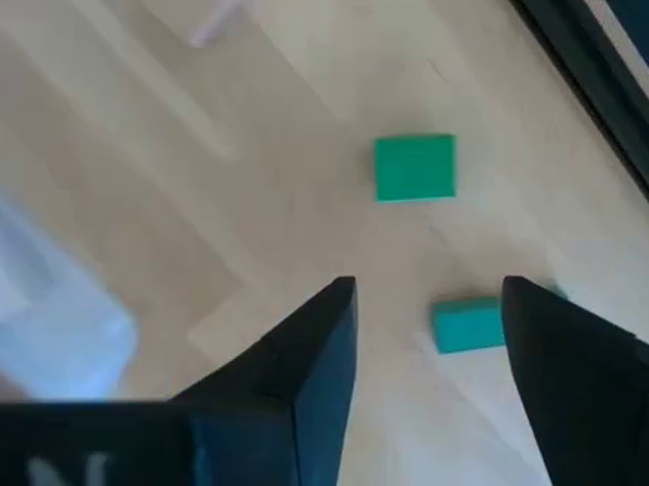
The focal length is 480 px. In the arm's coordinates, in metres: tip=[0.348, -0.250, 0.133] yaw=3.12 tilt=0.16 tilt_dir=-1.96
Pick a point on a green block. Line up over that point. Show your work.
Green block: at (415, 169)
Where the gripper would land: (383, 200)
Error right in the image ≈ 0.015 m
Error up in the image ≈ 0.015 m
Image right, in the arm's axes = (cos(yaw), sin(yaw)) = (cos(3.12), sin(3.12)) = (-1.000, 0.022)
Image up, in the arm's axes = (-sin(yaw), cos(yaw)) = (-0.022, -1.000)
Move = error right × image right + error up × image up = 0.015 × (-1.000, 0.022) + 0.015 × (-0.022, -1.000) = (-0.015, -0.015) m
Goal = tip + move = (0.348, -0.250) + (-0.015, -0.015) = (0.333, -0.265) m
Length of the move = √((-0.015)² + (-0.015)²) = 0.021 m
Lined up before the move (within 0.02 m)? 0.021 ≥ 0.02, so no
